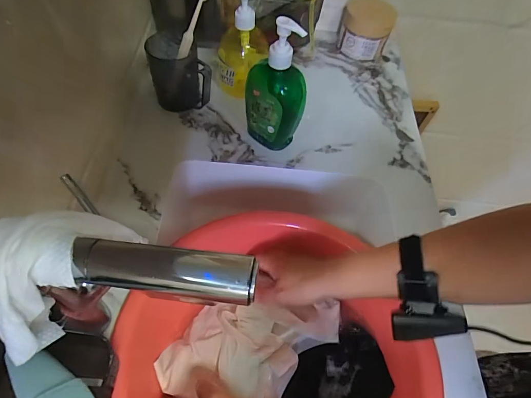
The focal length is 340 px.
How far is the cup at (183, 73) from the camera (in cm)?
55.3
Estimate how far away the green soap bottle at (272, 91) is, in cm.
47.3
